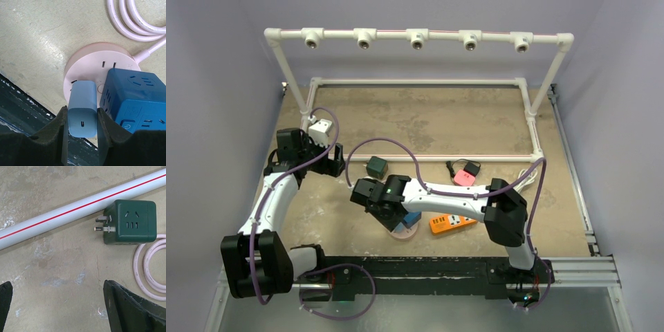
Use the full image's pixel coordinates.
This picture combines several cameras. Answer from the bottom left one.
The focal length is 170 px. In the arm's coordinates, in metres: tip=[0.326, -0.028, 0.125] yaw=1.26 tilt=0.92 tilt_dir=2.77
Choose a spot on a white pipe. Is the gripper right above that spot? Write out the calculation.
White pipe: pixel (30, 226)
Spot straight below the gripper: (57, 276)
Error right in the picture ≈ -0.039 m
Error up in the picture ≈ 0.068 m
Picture right, in the arm's axes = (cos(yaw), sin(yaw)) = (cos(1.26), sin(1.26)) = (0.306, 0.952)
Picture up, in the arm's axes = (-sin(yaw), cos(yaw)) = (-0.952, 0.306)
Move = error right * picture right + error up * picture up = -0.039 * (0.306, 0.952) + 0.068 * (-0.952, 0.306) = (-0.077, -0.016) m
Goal = tip + move = (0.326, -0.028) + (-0.077, -0.016) = (0.249, -0.044) m
Length of the move = sqrt((-0.077)^2 + (-0.016)^2) = 0.079 m
Lined up (within 0.02 m)? 0.079 >= 0.02, so no
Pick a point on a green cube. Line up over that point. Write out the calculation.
Green cube: pixel (130, 222)
Spot straight below the gripper: (57, 276)
Error right in the picture ≈ 0.091 m
Error up in the picture ≈ 0.072 m
Picture right, in the arm's axes = (cos(yaw), sin(yaw)) = (cos(1.26), sin(1.26)) = (0.306, 0.952)
Picture up, in the arm's axes = (-sin(yaw), cos(yaw)) = (-0.952, 0.306)
Move = error right * picture right + error up * picture up = 0.091 * (0.306, 0.952) + 0.072 * (-0.952, 0.306) = (-0.041, 0.109) m
Goal = tip + move = (0.326, -0.028) + (-0.041, 0.109) = (0.285, 0.081) m
Length of the move = sqrt((-0.041)^2 + 0.109^2) = 0.116 m
Lined up to begin with (within 0.02 m)? 0.116 >= 0.02, so no
